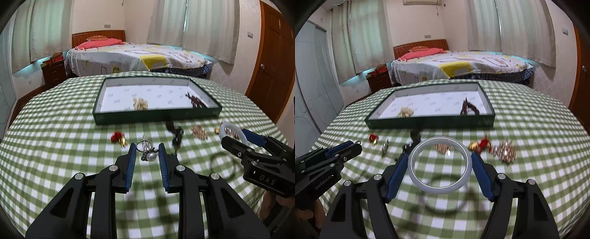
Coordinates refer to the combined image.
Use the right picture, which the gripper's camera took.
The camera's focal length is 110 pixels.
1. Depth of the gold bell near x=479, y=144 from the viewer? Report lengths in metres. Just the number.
0.189
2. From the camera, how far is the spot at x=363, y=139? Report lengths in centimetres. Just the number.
25.7
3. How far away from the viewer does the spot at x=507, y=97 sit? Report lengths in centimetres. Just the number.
32.6
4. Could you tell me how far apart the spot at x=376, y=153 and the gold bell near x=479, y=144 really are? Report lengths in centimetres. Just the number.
21.0
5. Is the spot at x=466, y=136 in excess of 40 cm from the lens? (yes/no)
no
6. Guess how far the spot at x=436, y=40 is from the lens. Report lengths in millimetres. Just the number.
2237
